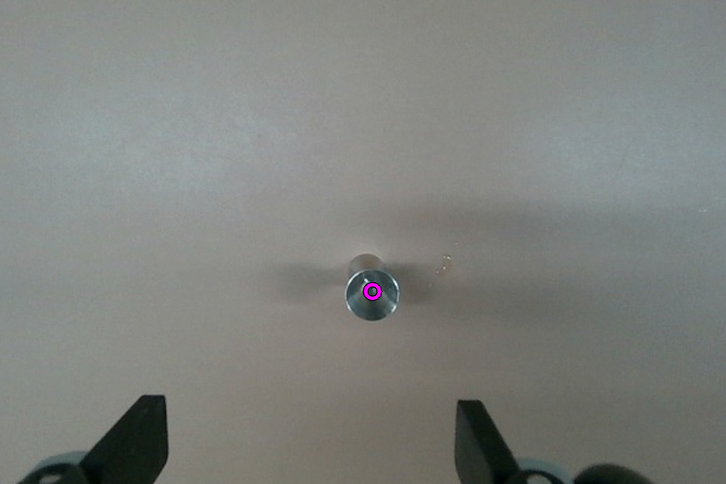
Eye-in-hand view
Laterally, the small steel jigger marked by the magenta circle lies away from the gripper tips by 0.04 m right.
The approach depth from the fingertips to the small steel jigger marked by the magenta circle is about 0.28 m.
